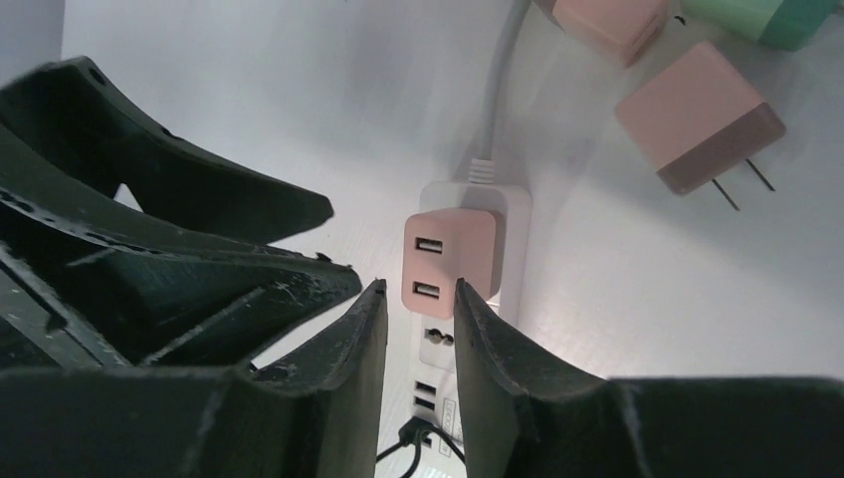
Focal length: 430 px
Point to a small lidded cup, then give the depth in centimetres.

I can't answer that: there isn't a small lidded cup in the photo.

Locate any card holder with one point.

I can't find the card holder in this picture.

